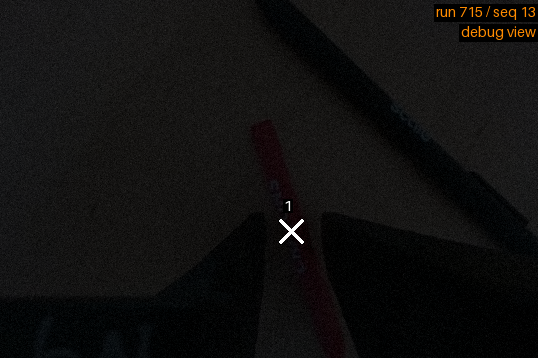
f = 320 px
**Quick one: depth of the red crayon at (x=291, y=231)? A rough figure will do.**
About 11 centimetres.

